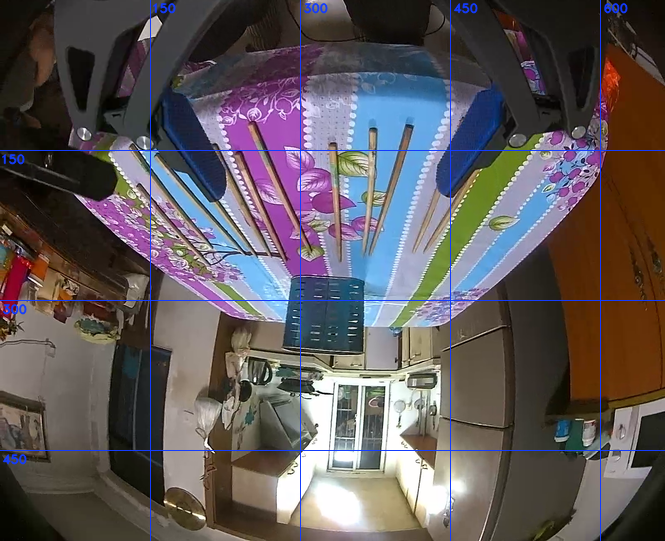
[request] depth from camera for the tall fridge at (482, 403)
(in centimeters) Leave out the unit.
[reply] 70.6
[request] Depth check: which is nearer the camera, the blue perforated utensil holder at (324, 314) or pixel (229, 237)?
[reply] pixel (229, 237)
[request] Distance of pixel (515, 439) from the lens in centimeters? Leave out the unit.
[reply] 52.1
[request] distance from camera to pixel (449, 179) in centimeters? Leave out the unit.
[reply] 9.9
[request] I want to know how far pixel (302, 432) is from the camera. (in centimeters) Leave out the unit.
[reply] 231.8
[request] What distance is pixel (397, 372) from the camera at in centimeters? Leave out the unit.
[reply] 274.8
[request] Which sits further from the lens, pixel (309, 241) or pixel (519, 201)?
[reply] pixel (309, 241)
